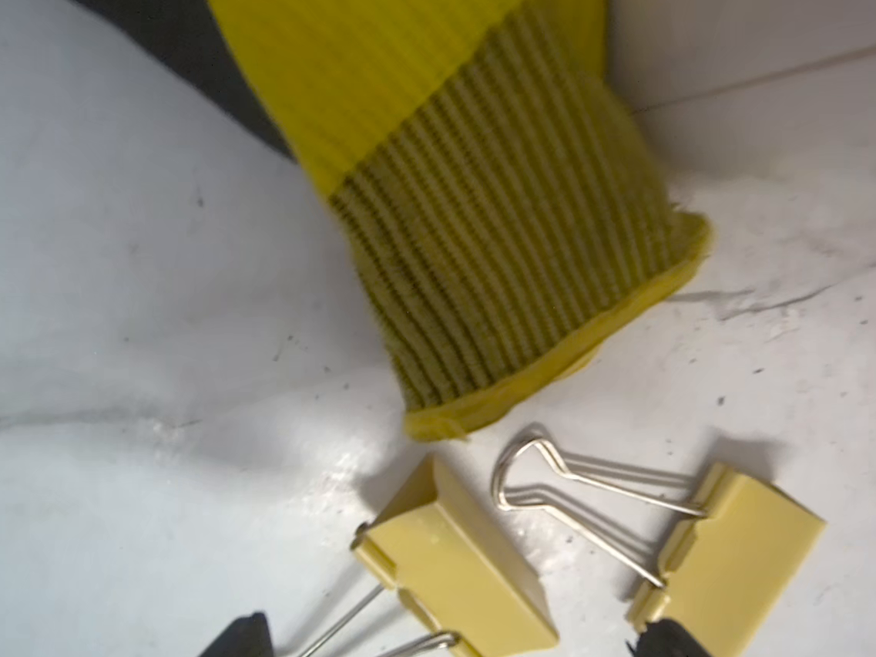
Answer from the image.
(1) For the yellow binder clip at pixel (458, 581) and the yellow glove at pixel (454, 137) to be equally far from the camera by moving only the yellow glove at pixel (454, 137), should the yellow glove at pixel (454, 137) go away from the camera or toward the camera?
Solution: Away from the camera
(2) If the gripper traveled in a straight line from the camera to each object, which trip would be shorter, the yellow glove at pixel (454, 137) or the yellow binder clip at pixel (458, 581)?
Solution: The yellow glove
